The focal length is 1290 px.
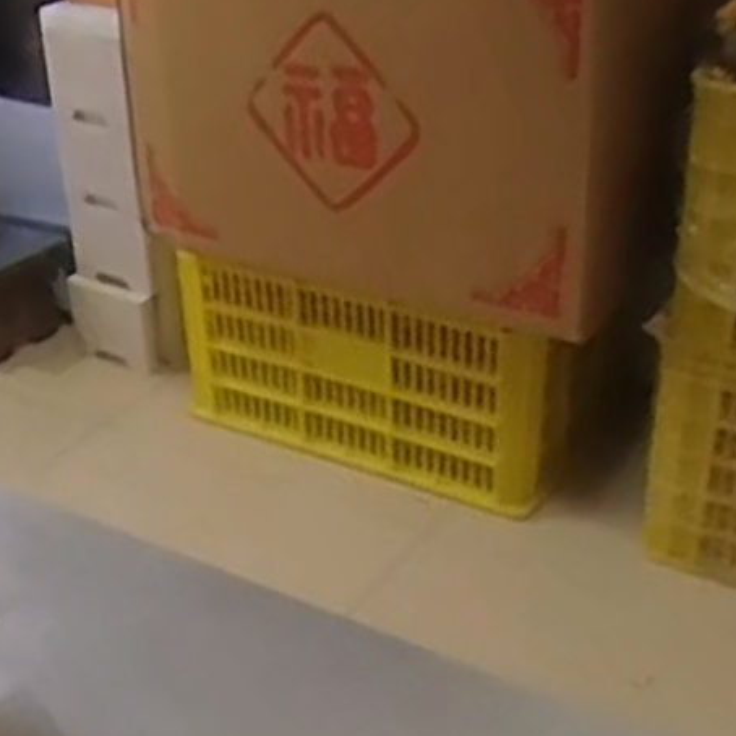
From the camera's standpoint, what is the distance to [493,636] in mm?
1918

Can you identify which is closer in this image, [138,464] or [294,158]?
[294,158]

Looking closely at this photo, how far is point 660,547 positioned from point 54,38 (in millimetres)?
1352

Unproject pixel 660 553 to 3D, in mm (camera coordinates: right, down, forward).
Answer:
(441, 281, 1971)

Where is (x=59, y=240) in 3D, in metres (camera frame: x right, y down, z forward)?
(-0.587, -0.242, 2.422)

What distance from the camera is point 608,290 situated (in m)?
1.73

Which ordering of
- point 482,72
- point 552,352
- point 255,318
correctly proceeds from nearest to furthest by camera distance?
1. point 482,72
2. point 552,352
3. point 255,318

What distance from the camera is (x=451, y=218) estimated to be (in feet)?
5.88

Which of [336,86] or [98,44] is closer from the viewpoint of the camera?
[336,86]

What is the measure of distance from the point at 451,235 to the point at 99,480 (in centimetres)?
78.2

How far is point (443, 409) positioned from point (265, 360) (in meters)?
0.32

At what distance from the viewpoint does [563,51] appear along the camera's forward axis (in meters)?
1.61

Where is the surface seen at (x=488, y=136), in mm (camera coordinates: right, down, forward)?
(155, -298, 1687)

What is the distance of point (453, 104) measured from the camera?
168.7 cm

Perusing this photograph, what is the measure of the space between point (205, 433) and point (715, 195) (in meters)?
0.94

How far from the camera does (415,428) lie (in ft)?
6.62

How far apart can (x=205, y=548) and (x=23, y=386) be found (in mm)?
615

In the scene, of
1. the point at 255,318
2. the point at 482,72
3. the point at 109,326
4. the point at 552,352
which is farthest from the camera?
the point at 109,326

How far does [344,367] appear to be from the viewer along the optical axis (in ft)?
6.70

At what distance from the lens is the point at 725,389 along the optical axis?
1754mm

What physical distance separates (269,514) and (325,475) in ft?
0.35

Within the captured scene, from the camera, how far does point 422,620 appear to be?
1.94 m
